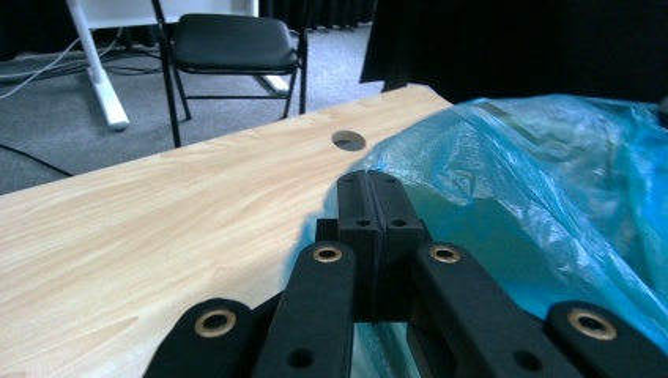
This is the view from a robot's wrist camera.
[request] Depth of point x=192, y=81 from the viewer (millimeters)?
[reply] roughly 1686 millimeters
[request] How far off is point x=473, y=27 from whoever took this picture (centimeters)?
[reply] roughly 131.4 centimeters
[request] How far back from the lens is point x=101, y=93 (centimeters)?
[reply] roughly 147.2 centimeters
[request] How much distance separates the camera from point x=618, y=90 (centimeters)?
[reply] roughly 104.7 centimeters
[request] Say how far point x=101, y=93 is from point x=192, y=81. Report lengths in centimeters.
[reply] roughly 39.6 centimeters
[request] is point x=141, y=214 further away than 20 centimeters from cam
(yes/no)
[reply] yes
